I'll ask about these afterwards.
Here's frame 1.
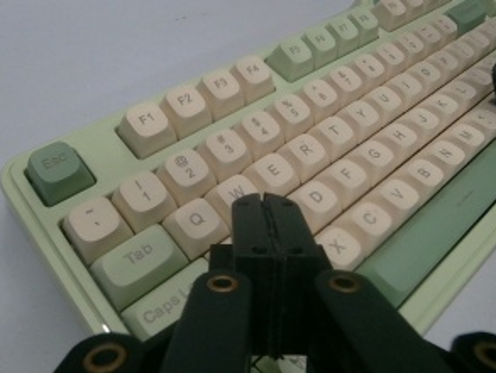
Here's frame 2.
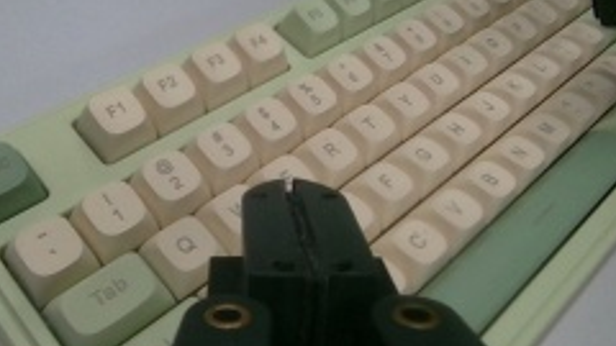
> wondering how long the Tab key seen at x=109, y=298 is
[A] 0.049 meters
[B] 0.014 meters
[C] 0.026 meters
C
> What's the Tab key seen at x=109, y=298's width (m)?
0.017 meters
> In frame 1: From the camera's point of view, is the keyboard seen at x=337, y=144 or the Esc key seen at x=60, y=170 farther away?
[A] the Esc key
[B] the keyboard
B
